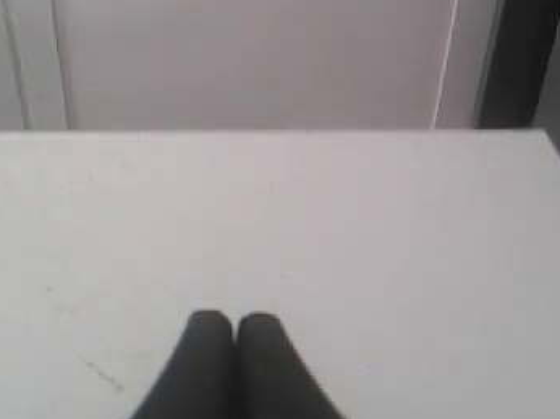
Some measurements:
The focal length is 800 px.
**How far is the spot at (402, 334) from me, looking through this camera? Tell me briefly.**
Depth: 48.3 cm.

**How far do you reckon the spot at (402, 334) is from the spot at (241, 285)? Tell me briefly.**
That's roughly 10.3 cm.

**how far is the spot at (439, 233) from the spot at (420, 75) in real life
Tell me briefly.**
They're about 50.1 cm apart.

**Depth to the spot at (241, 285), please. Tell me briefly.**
It's roughly 51.0 cm from the lens.

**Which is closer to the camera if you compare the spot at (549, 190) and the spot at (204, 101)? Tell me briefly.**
The spot at (549, 190), it seems.

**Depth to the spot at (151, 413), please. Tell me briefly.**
Approximately 8.7 cm.

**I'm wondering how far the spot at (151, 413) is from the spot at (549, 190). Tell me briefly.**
Best guess: 54.8 cm.

